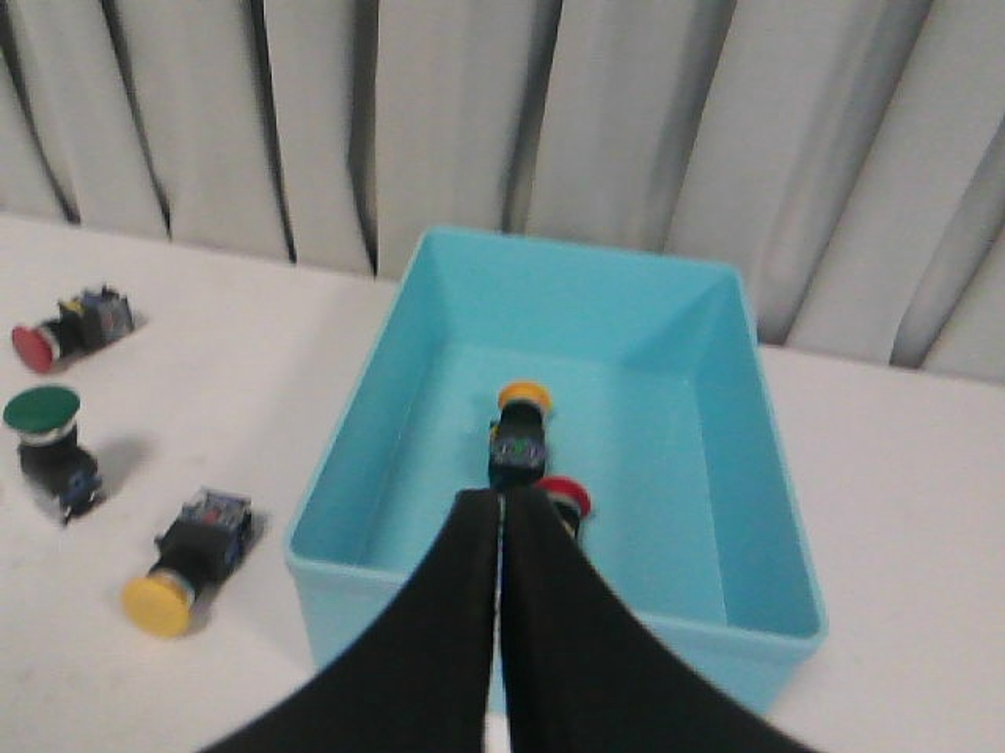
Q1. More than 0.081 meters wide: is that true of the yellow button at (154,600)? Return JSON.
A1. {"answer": false}

